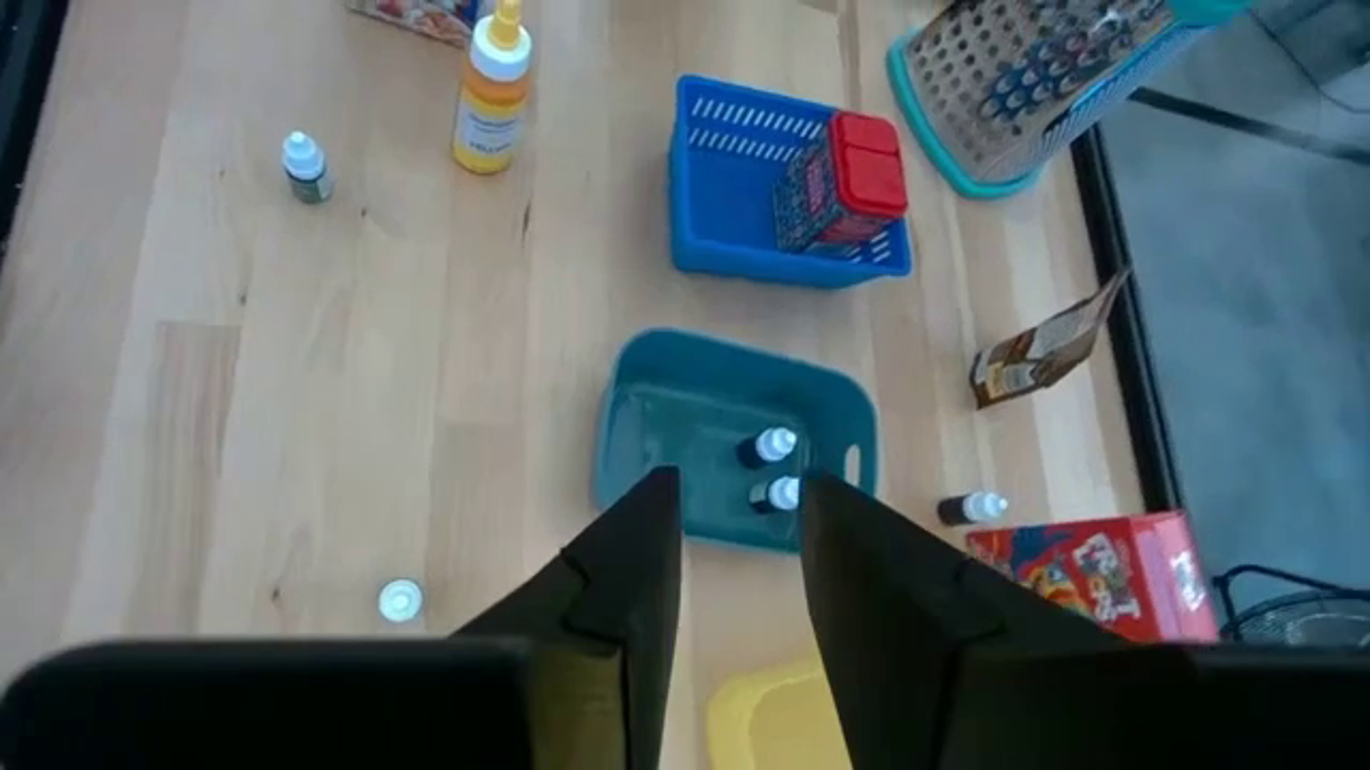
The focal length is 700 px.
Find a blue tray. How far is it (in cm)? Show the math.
Location: (696, 392)
Endpoints: (602, 410), (873, 482)
Size in the image = sqrt((873 - 602)**2 + (482 - 410)**2) = 280 px
Real size ~ 15.7 cm
Distance from the camera = focal length * real size / size in the image = 700 * 15.7 / 280 = 39.2 cm
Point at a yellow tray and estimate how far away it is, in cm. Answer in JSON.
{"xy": [801, 730], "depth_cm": 39.2}
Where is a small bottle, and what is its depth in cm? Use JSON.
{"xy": [302, 152], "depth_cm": 33.6}
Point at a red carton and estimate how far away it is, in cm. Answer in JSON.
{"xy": [1109, 567], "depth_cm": 37.0}
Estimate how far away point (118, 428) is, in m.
0.314
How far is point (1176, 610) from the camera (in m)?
0.354
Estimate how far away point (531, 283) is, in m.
0.404
